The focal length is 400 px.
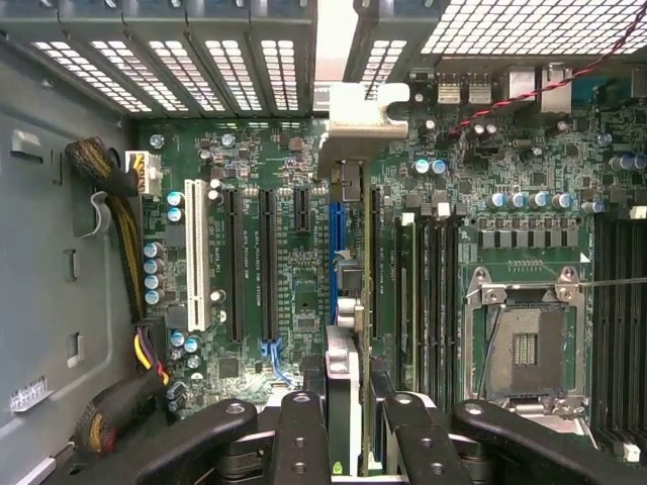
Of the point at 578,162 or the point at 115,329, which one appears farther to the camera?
the point at 578,162

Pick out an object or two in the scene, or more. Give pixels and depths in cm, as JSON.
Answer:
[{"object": "graphics card", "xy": [342, 358], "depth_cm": 14.1}]

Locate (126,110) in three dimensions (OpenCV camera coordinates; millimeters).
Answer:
(-107, -75, 217)

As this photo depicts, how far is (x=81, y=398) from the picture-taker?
7.20 inches

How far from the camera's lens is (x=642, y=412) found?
0.25 meters

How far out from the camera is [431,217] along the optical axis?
224mm

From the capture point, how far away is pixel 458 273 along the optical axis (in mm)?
242

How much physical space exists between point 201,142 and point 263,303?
0.332 feet

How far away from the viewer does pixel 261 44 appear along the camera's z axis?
14.4 centimetres

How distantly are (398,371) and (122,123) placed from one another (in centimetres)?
21.7

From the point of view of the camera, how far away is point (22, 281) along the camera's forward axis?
0.15 meters

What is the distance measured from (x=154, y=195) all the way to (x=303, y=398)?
0.16 metres

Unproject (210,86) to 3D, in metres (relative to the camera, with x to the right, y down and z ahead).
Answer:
(-0.052, -0.075, 0.184)

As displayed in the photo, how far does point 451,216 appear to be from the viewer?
230 millimetres

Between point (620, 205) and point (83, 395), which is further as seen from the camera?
point (620, 205)

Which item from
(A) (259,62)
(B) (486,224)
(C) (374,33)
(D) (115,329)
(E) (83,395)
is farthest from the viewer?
(B) (486,224)

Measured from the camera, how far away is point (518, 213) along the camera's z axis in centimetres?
24.2

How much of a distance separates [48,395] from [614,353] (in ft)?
0.99
